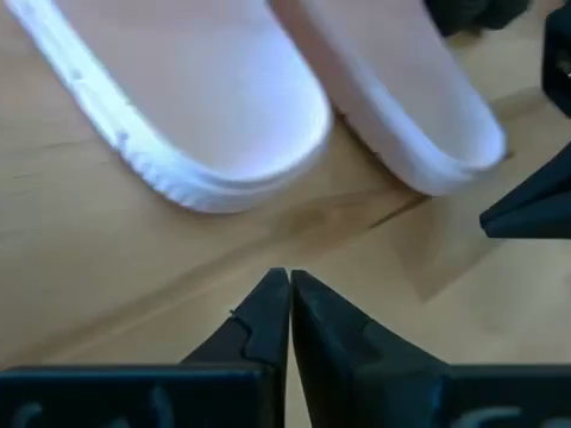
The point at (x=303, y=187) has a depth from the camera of 19.8 cm.
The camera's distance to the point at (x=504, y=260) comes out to 28.6 cm.
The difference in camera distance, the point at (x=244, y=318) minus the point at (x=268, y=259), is -9.8 cm.
